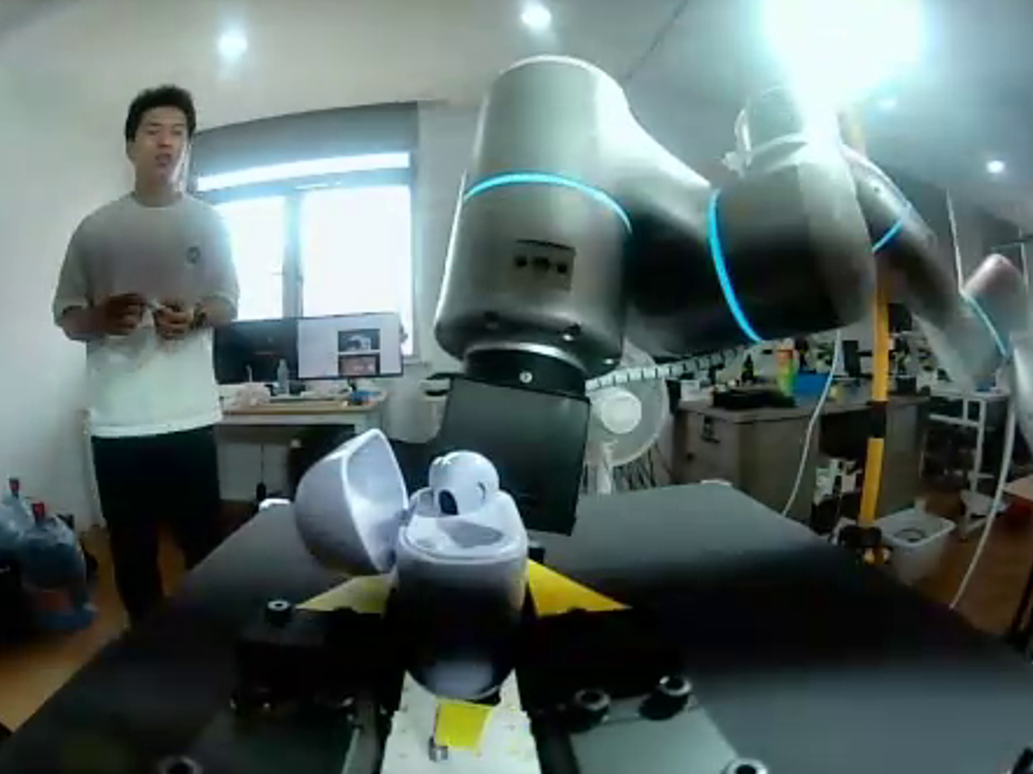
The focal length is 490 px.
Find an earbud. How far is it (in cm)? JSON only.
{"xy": [465, 479], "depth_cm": 10.0}
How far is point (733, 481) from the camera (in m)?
1.401
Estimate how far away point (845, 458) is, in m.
1.383
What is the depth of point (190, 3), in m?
1.509
